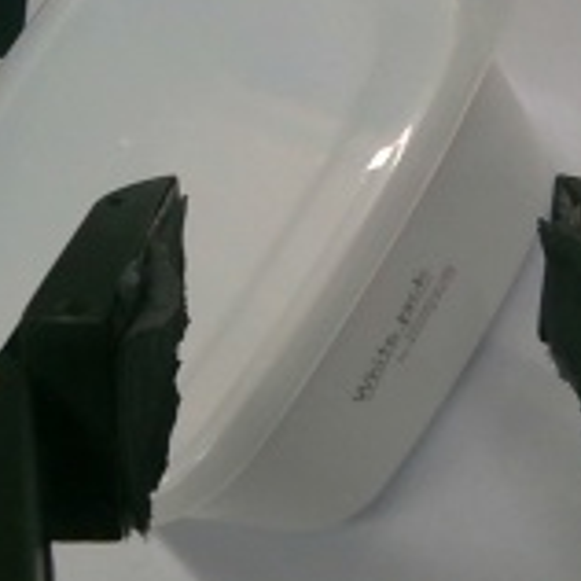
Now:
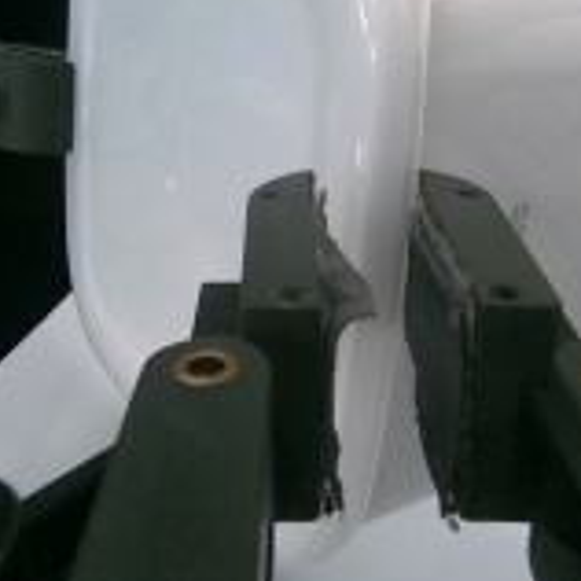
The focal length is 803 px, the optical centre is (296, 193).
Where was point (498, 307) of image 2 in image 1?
on the gripper
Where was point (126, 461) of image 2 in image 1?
on the gripper
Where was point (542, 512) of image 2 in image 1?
on the gripper
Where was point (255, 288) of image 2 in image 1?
on the gripper
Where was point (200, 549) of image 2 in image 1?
on the gripper
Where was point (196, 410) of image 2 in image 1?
on the gripper
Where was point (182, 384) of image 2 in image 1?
on the gripper
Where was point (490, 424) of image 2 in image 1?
on the gripper
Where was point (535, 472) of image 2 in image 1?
on the gripper
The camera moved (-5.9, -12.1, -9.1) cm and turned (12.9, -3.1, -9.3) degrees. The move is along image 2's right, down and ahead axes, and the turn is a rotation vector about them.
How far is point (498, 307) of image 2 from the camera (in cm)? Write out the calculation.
Same point in image 1: it moves with the camera, so can't triangulate
Depth ≈ 7.3 cm
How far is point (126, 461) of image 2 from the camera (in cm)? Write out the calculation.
Same point in image 1: it moves with the camera, so can't triangulate
Depth ≈ 5.8 cm
